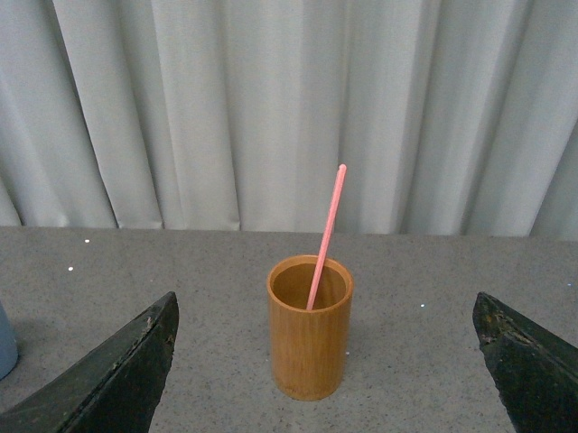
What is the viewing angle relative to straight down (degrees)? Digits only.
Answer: 60
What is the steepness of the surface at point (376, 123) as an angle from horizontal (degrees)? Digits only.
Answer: 90
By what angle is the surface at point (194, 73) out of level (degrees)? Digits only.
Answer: 89
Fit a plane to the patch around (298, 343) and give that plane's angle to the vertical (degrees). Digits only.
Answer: 1
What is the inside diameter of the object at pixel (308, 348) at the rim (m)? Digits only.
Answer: 0.075
